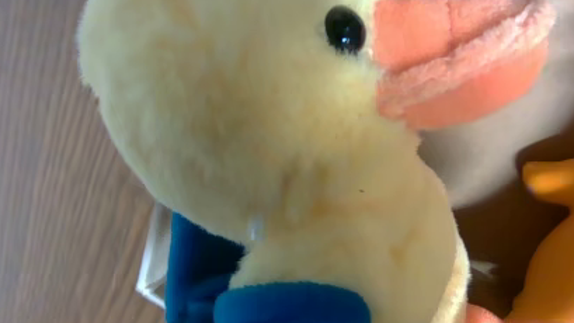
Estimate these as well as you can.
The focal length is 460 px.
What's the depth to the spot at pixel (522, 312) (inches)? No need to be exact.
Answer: The spot at pixel (522, 312) sits about 6 inches away.
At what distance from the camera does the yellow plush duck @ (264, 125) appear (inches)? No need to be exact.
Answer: About 3 inches.
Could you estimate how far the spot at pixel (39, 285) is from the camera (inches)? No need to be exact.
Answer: The depth is 13 inches.
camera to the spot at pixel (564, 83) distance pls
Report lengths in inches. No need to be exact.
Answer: About 6 inches.
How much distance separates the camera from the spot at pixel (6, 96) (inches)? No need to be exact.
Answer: About 11 inches.
